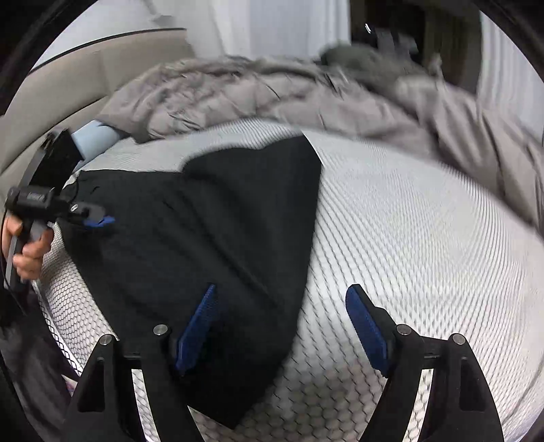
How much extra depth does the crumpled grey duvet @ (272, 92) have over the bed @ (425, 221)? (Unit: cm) 32.8
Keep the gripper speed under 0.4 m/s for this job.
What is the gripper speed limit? 0.4 m/s
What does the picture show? A dark garment that looks like pants lies on a pale textured bed, with a bunched grey duvet behind it and a hand-held gripper at the left.
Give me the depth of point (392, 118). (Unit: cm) 42.2
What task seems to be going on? Someone seems to be using hand-held grippers to handle or fold a dark garment on a bed.
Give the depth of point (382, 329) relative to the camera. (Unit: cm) 7.1
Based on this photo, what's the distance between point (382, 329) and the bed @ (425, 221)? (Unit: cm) 24.6
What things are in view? A bed with a pale textured cover, a dark garment, a crumpled grey duvet, a headboard, pale curtains, a hand and black grippers with blue tips.
